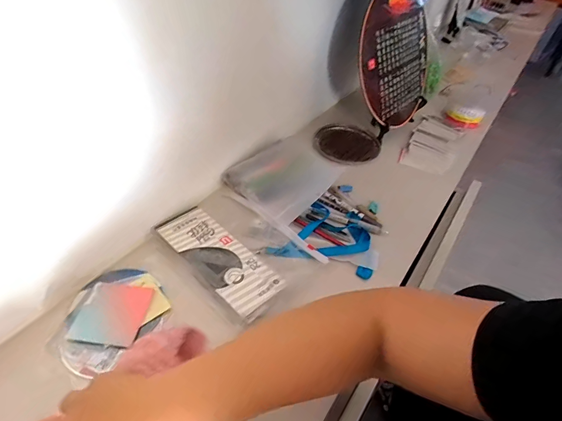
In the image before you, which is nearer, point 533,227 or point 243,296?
point 243,296

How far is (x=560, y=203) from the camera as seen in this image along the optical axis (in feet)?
3.745

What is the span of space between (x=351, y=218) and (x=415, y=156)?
242 millimetres

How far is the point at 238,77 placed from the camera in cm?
67.6

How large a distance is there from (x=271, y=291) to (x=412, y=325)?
0.696 feet

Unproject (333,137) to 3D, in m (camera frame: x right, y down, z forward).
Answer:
(0.115, -0.161, 0.760)

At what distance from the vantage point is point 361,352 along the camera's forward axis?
0.304m

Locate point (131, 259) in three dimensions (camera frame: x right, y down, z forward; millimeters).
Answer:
(-221, 73, 513)

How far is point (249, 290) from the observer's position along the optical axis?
46.0 centimetres

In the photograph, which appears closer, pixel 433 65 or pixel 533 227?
pixel 433 65

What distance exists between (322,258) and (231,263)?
5.35 inches

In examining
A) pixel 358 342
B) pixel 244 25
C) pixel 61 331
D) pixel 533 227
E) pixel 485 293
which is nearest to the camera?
pixel 358 342

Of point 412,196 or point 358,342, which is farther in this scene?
point 412,196

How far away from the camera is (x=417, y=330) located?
0.933 ft

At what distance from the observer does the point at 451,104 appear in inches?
34.03

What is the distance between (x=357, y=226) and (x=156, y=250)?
322 millimetres

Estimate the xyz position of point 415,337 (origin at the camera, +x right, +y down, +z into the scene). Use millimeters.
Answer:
(110, 104, 282)

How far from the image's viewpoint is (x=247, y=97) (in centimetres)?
70.7

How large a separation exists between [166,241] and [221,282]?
4.45 inches

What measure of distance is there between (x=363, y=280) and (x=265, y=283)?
15.0cm

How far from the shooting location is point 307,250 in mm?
535

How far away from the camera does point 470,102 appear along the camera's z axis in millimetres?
870

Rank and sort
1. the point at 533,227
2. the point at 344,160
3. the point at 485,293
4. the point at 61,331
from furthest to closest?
the point at 533,227
the point at 344,160
the point at 485,293
the point at 61,331
